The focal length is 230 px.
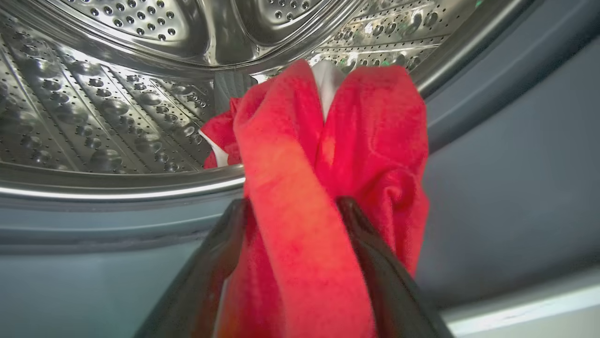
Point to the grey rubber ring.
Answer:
(492, 188)

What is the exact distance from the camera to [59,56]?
270mm

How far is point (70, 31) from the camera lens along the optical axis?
28.0 cm

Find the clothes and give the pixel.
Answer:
(375, 131)

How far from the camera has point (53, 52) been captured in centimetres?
26.9
